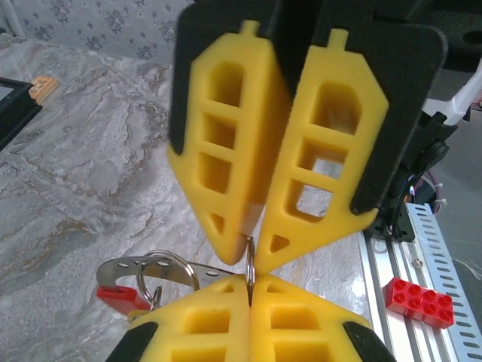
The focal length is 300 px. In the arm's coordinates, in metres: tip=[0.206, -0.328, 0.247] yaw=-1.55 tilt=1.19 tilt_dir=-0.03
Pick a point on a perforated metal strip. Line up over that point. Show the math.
Perforated metal strip: pixel (465, 335)
Going straight down, the gripper lands at: (248, 292)
Gap right in the picture ≈ 0.276 m
Gap up in the picture ≈ 0.061 m (measured in the arm's xy plane; from this camera angle, the point appears below the landing spot)
Picture right, in the arm's axes = (cos(yaw), sin(yaw)) = (cos(-1.55), sin(-1.55)) = (0.021, -1.000)
Picture up, in the arm's axes = (-sin(yaw), cos(yaw)) = (1.000, 0.021)
Move = gap right · picture right + gap up · picture up = 0.276 · (0.021, -1.000) + 0.061 · (1.000, 0.021) = (0.067, -0.275) m
Target = tip + move = (0.206, -0.328) + (0.067, -0.275) = (0.273, -0.603) m
Length of the move = √(0.067² + (-0.275)²) = 0.283 m
Lined up already (within 0.02 m)? 0.283 ≥ 0.02, so no
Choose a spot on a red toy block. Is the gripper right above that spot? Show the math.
Red toy block: pixel (409, 299)
Going straight down, the gripper lands at: (248, 292)
Gap right in the picture ≈ 0.207 m
Gap up in the picture ≈ 0.090 m (measured in the arm's xy plane; from this camera angle, the point appears below the landing spot)
Picture right, in the arm's axes = (cos(yaw), sin(yaw)) = (cos(-1.55), sin(-1.55)) = (0.021, -1.000)
Picture up, in the arm's axes = (-sin(yaw), cos(yaw)) = (1.000, 0.021)
Move = gap right · picture right + gap up · picture up = 0.207 · (0.021, -1.000) + 0.090 · (1.000, 0.021) = (0.094, -0.205) m
Target = tip + move = (0.206, -0.328) + (0.094, -0.205) = (0.300, -0.533) m
Length of the move = √(0.094² + (-0.205)²) = 0.226 m
Lined up (within 0.02 m)? 0.226 ≥ 0.02, so no
